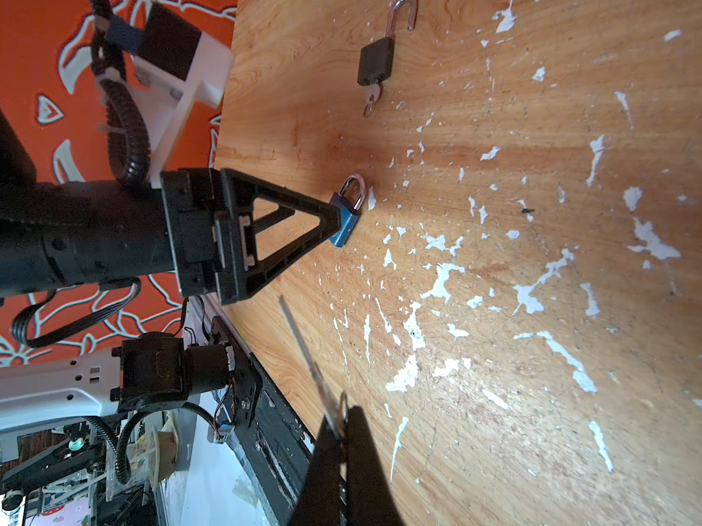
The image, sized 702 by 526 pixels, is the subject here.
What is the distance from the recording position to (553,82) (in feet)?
0.529

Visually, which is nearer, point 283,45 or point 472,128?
point 472,128

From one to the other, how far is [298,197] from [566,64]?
160 millimetres

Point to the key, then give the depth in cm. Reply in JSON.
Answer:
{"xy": [308, 360], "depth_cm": 30.4}

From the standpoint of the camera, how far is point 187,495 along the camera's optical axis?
60.4 centimetres

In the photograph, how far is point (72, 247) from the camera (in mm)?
152

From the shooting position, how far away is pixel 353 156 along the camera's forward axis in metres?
0.280

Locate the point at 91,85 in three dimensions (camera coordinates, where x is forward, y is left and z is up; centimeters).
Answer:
(49.8, 45.5, 29.1)

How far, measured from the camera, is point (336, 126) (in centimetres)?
30.3

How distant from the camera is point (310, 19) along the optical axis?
35.1 centimetres

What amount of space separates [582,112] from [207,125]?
2.213ft

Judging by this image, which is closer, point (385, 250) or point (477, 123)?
point (477, 123)

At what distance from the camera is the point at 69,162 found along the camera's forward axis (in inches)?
19.99

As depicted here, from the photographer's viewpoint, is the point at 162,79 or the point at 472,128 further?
the point at 472,128

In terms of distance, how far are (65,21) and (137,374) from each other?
54.5 centimetres

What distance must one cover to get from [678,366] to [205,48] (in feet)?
0.891

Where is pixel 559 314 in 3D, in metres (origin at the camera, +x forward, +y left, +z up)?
(0.156, -0.107, -0.025)

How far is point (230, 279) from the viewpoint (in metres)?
0.157
